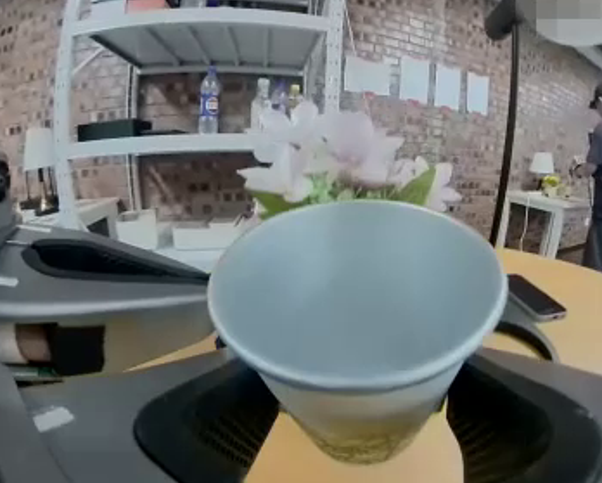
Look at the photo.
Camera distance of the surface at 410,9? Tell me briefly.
From the lens, the surface at 410,9 is about 117 cm away.

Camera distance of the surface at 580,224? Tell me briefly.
From the lens, the surface at 580,224 is about 196 cm away.

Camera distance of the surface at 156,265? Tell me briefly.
From the lens, the surface at 156,265 is about 12 cm away.

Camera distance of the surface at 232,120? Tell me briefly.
From the lens, the surface at 232,120 is about 132 cm away.

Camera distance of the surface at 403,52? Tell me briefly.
From the lens, the surface at 403,52 is about 127 cm away.

